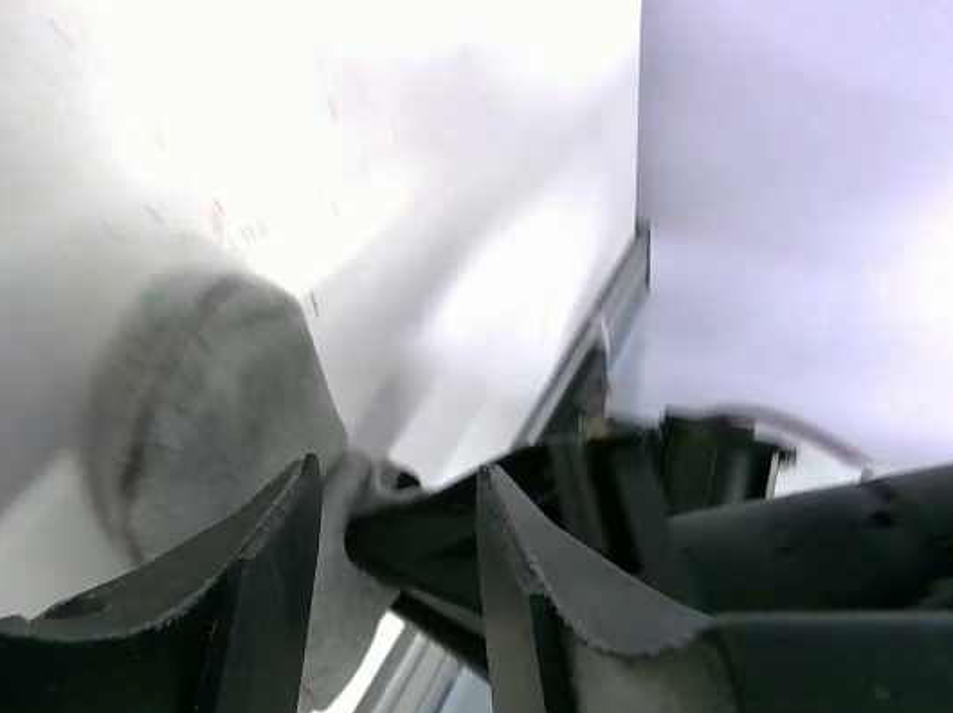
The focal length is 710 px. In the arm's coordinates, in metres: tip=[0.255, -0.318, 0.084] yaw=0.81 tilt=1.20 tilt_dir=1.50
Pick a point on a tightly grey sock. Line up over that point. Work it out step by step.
Tightly grey sock: pixel (209, 393)
Where the gripper would land: (152, 427)
Offset right in the image ≈ 0.020 m
Offset up in the image ≈ 0.005 m
Image right, in the arm's axes = (cos(yaw), sin(yaw)) = (cos(0.81), sin(0.81)) = (0.689, 0.724)
Image up, in the arm's axes = (-sin(yaw), cos(yaw)) = (-0.724, 0.689)
Move = offset right · image right + offset up · image up = 0.020 · (0.689, 0.724) + 0.005 · (-0.724, 0.689) = (0.010, 0.018) m
New position = tip + move = (0.255, -0.318) + (0.010, 0.018) = (0.265, -0.300) m
Distance to move = √(0.010² + 0.018²) = 0.021 m
Lined up before the move (within 0.02 m)? 0.021 ≥ 0.02, so no
